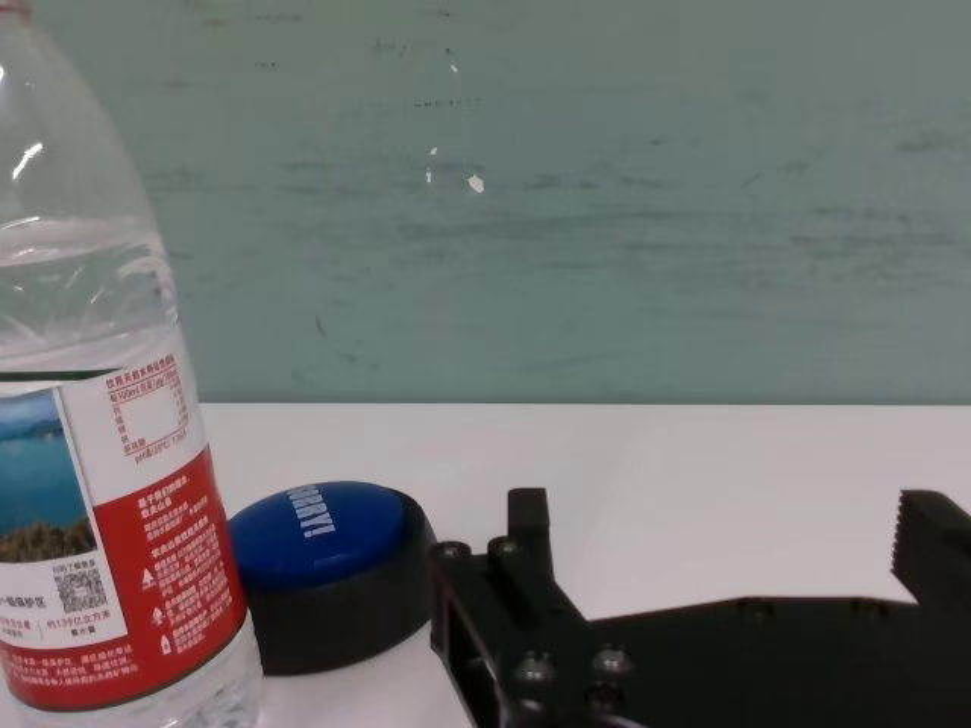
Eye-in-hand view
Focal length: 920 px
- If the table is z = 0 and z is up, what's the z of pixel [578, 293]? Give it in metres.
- around 0.063 meters
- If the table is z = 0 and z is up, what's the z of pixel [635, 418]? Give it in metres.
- around 0.000 meters
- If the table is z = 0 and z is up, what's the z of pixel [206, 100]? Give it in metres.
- around 0.178 meters
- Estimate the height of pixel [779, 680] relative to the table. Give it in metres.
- around 0.115 meters
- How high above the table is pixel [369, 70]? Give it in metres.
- around 0.185 meters
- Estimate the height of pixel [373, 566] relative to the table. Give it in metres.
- around 0.033 meters
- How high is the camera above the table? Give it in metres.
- around 0.187 meters
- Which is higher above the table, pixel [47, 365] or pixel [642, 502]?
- pixel [47, 365]
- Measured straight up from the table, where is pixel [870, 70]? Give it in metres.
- around 0.163 meters
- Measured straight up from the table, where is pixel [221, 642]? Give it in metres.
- around 0.042 meters
